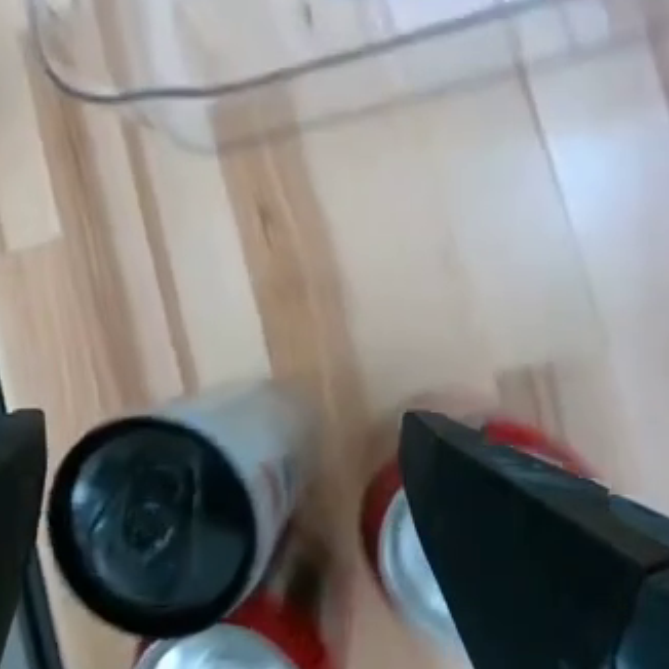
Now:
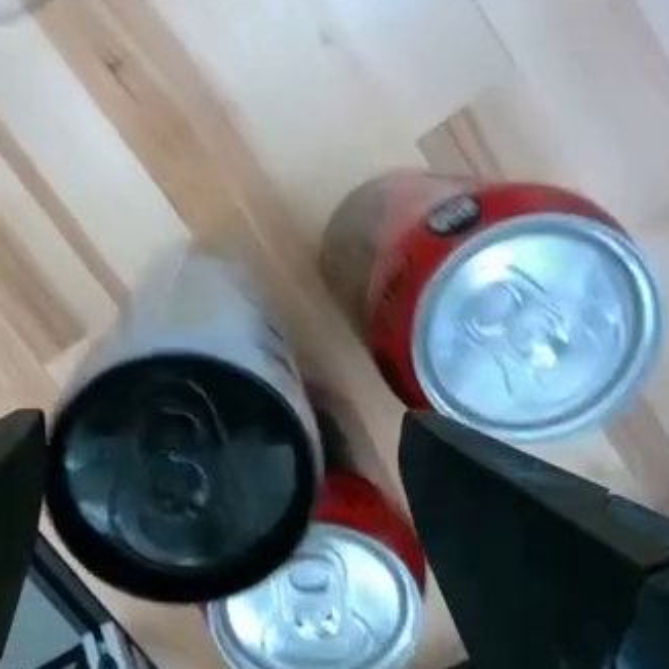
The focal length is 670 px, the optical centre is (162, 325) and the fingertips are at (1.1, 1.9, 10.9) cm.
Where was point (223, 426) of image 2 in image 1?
[199, 500]
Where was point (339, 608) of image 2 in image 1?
out of view
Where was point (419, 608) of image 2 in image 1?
out of view
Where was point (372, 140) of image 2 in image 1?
[456, 358]
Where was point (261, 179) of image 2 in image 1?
[348, 353]
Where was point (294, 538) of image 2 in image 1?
[219, 611]
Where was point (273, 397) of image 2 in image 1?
[246, 494]
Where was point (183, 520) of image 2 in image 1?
[140, 557]
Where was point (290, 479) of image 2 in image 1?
[234, 567]
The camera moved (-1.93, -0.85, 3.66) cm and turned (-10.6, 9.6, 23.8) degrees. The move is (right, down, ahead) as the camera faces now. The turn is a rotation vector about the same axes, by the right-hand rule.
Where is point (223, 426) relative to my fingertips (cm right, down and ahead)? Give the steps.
In image 1: (199, 500)
Lens distortion: small
With the camera's turn undone = (199, 500) rotated by (10.6, -9.6, -23.8) degrees = (130, 369)
Disparity in x = 130 − 223 = -93 px
Pixels from centre = 130 − 162 = -32 px
Depth = (focal length × move right − pixels from centre × move ahead) ÷ disparity = (670 × (-1.93) − (-32) × 3.66) ÷ (-93) = (-1293.1 − (-117.12)) ÷ (-93) = -1175.98 ÷ (-93) = 12.6 cm
Right of the camera = (x − centre x) × depth ÷ focal length = (223 − 162) × 12.6 ÷ 670 = 1.1 cm
Down from the camera = (y − centre y) × depth ÷ focal length = (426 − 325) × 12.6 ÷ 670 = 1.9 cm
Offset = (right, down, depth) − fingertips = (1.1, 1.9, 12.6) − (1.1, 1.9, 10.9) = (0.0, 0.0, 1.7) cm
Would closing now pinch that exact spot? no
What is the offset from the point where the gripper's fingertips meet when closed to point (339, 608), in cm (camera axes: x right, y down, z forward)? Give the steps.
In image 1: out of view, so can't triangulate
Depth ≈ 17.3 cm
Right of the camera = (x − centre x) × depth ÷ focal length = (339 − 162) × 17.3 ÷ 670 = 4.6 cm
Down from the camera = (y − centre y) × depth ÷ focal length = (608 − 325) × 17.3 ÷ 670 = 7.3 cm
Offset = (right, down, depth) − fingertips = (4.6, 7.3, 17.3) − (1.1, 1.9, 10.9) = (3.5, 5.4, 6.4) cm
Would closing now pinch that exact spot? no
